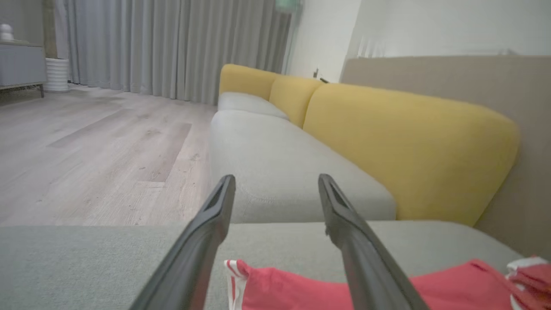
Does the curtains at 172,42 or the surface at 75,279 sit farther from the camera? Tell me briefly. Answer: Probably the curtains at 172,42.
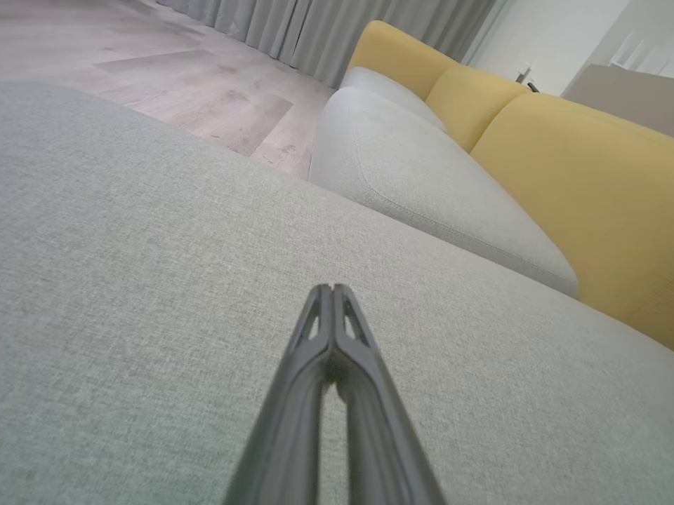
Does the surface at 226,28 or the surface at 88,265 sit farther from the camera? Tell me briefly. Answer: Probably the surface at 226,28.
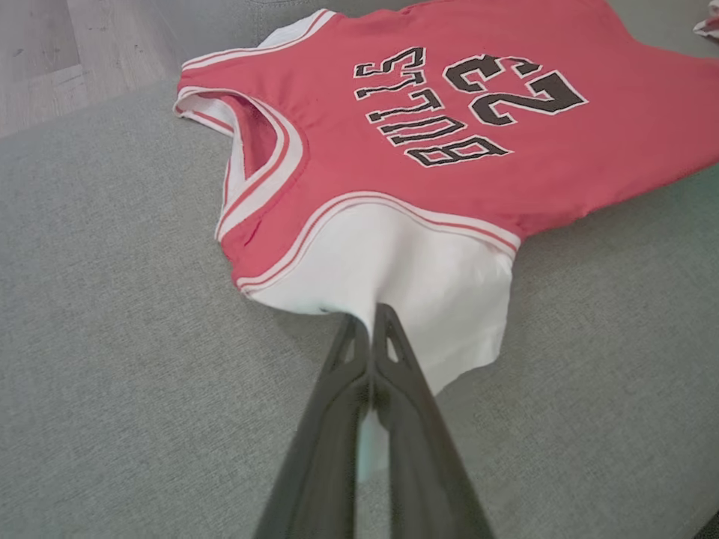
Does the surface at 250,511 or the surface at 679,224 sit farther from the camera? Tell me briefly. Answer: Probably the surface at 679,224.
